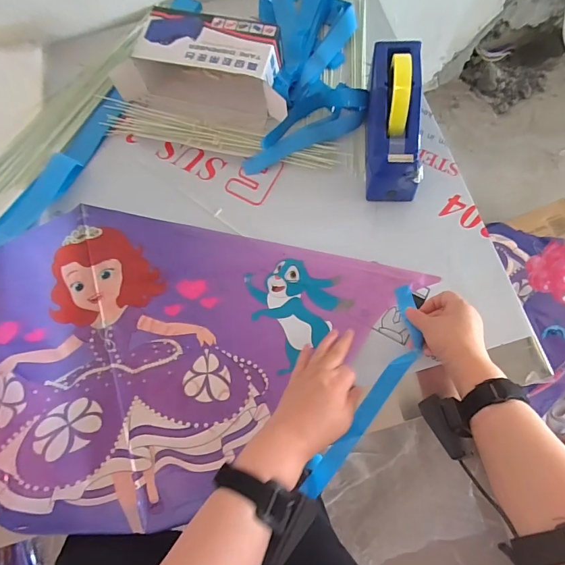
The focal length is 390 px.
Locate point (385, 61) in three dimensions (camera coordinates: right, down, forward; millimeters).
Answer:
(144, -307, 549)

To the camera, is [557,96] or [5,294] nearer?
[5,294]

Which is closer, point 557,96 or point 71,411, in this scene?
point 71,411

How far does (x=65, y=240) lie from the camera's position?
1.987ft

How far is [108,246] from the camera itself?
2.006 feet

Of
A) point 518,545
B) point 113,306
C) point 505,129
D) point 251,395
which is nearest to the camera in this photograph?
point 518,545

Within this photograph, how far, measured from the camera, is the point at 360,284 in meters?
0.546

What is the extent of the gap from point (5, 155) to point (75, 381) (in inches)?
15.34

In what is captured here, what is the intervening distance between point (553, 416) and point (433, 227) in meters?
0.600

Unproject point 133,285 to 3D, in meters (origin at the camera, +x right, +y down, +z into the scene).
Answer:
(-0.220, 0.005, 0.587)

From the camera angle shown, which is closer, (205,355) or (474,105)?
(205,355)

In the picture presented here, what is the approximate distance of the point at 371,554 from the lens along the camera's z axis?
825 millimetres

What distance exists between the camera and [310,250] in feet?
1.879

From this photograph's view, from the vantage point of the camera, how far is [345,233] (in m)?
0.574

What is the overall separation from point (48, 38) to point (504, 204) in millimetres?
1100

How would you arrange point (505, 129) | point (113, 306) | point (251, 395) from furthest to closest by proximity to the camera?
point (505, 129) > point (113, 306) > point (251, 395)

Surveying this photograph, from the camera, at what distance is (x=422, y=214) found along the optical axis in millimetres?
577

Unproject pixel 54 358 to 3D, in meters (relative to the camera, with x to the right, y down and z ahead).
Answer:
(-0.316, 0.106, 0.549)

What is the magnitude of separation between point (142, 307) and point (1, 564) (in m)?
0.758

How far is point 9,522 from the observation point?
0.505m

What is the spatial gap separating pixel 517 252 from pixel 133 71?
83.0cm

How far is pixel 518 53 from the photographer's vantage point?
121.3 centimetres

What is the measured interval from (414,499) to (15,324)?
833 mm
